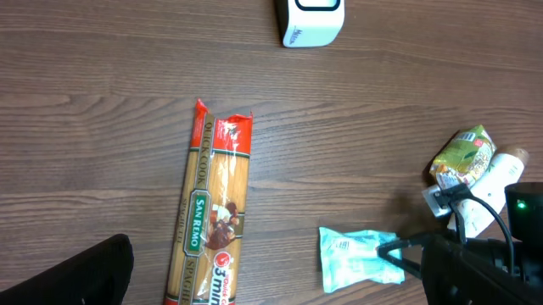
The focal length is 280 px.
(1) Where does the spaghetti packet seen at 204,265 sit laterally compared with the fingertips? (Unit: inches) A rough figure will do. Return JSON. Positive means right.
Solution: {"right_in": -3}
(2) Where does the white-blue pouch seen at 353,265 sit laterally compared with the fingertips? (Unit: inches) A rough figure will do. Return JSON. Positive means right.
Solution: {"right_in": 5}
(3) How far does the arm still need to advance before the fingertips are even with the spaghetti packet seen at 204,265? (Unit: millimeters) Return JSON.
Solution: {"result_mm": 164}
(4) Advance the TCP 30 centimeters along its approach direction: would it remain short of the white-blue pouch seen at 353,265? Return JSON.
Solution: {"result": false}
